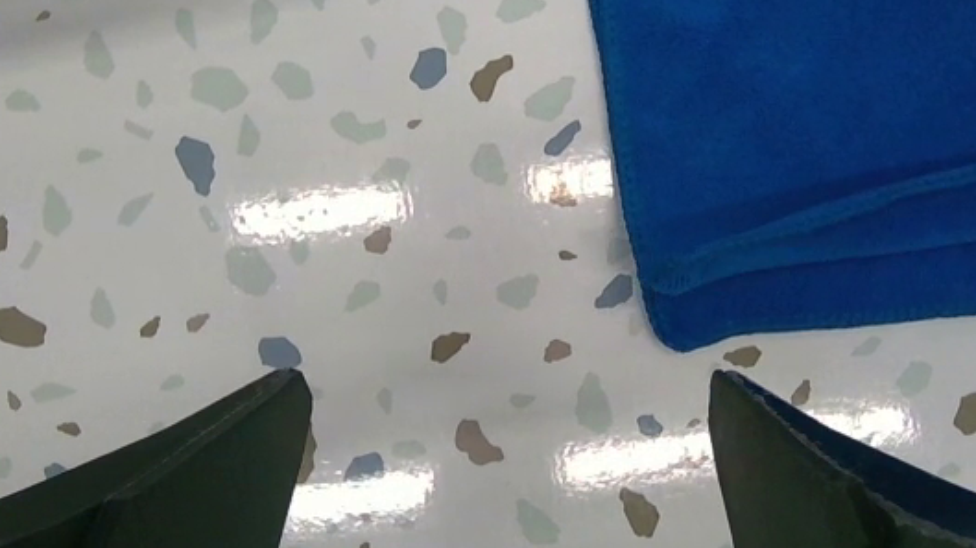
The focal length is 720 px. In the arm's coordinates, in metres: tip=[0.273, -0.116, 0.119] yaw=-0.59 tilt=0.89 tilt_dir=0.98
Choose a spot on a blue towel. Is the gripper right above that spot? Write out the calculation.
Blue towel: at (858, 17)
Spot straight below the gripper: (516, 352)
Error right in the image ≈ 0.123 m
Error up in the image ≈ 0.120 m
Image right, in the arm's axes = (cos(yaw), sin(yaw)) = (cos(-0.59), sin(-0.59)) = (0.831, -0.556)
Image up, in the arm's axes = (-sin(yaw), cos(yaw)) = (0.556, 0.831)
Move = error right × image right + error up × image up = 0.123 × (0.831, -0.556) + 0.120 × (0.556, 0.831) = (0.169, 0.031) m
Target = tip + move = (0.273, -0.116) + (0.169, 0.031) = (0.442, -0.085) m
Length of the move = √(0.169² + 0.031²) = 0.172 m
Lined up (within 0.02 m)? 0.172 ≥ 0.02, so no
